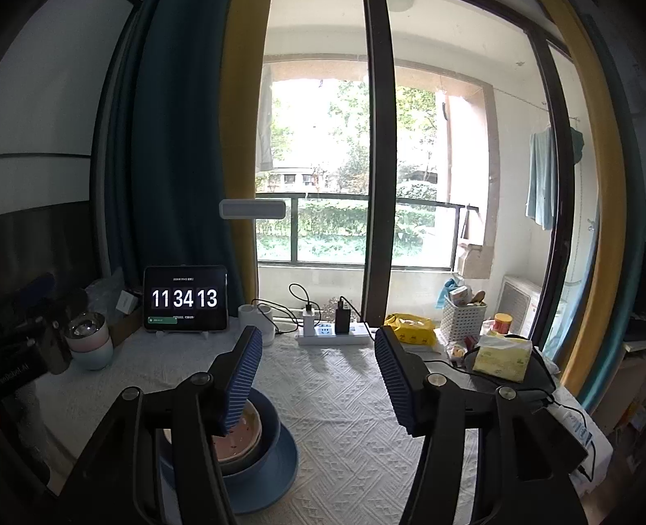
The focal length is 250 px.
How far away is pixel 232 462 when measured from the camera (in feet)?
0.619

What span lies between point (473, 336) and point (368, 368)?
0.296 meters

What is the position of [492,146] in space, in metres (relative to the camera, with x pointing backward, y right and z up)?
(-1.646, 1.473, 1.000)

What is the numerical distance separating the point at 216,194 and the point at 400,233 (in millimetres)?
1840

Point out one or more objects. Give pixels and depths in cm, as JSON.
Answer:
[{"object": "blue plate", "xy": [276, 467], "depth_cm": 24.7}, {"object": "black clock tablet", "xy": [185, 298], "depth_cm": 60.0}, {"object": "table", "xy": [346, 410], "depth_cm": 39.2}]

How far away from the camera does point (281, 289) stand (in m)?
2.180

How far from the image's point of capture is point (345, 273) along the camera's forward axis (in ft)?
7.009

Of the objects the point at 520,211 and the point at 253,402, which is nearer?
the point at 253,402

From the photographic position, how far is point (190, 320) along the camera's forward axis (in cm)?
58.9

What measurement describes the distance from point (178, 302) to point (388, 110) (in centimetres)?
80.0

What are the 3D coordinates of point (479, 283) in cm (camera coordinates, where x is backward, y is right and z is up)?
(-207.6, 149.7, -20.1)

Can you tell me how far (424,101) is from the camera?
160.3cm

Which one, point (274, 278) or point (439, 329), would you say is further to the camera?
point (274, 278)

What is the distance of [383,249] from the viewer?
722mm

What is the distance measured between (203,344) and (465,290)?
66.6cm

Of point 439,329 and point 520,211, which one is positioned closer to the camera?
point 439,329

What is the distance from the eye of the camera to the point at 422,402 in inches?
2.80

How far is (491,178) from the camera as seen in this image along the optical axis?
1721mm
